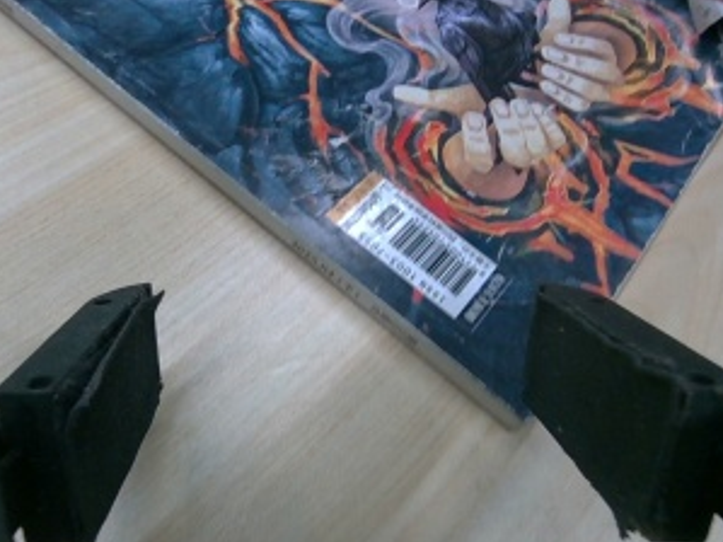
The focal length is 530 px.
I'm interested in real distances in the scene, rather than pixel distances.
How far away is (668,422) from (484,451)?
5.7cm

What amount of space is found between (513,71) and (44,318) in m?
0.15

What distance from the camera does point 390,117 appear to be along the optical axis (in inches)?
6.02

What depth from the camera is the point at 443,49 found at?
0.561 feet

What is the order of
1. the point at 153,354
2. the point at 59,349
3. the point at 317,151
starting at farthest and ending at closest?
the point at 317,151, the point at 153,354, the point at 59,349

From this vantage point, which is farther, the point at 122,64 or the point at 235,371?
the point at 122,64

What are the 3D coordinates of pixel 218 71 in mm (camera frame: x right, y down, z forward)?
(-41, -58, 148)

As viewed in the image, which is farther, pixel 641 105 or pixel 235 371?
pixel 641 105

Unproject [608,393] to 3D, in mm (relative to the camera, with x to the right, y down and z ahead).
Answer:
(34, 17, 77)

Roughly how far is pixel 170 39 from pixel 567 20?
135 millimetres

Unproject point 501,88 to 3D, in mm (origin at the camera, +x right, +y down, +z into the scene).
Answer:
(43, -56, 168)

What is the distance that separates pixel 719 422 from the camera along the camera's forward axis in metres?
0.07

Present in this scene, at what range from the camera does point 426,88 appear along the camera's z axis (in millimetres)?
161

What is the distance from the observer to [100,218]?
126 millimetres

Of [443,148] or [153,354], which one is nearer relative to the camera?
[153,354]

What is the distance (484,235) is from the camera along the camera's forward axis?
0.463 ft

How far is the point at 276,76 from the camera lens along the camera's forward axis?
0.15 metres

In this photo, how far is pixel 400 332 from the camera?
0.416ft

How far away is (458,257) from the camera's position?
0.14 m

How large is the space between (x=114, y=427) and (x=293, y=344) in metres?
0.06

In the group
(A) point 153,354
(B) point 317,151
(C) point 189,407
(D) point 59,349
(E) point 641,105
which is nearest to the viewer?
(D) point 59,349

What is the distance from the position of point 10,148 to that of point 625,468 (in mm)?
152

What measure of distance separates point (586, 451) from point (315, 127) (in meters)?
0.10
